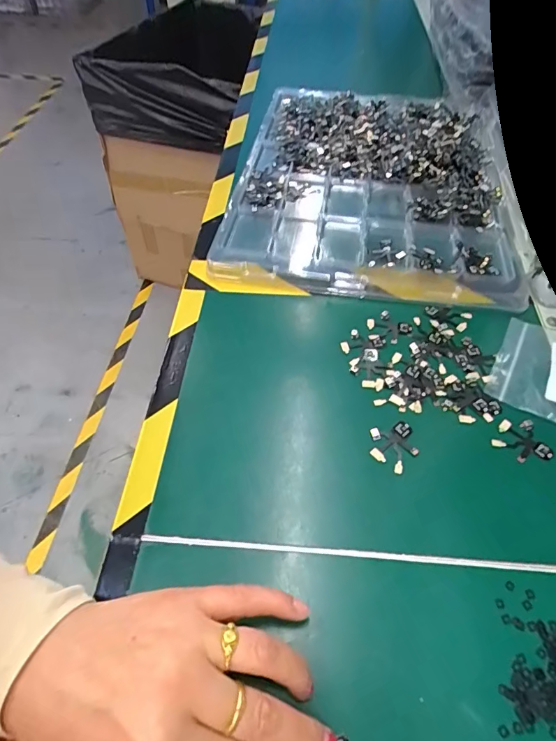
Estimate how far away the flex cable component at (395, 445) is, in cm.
29.5
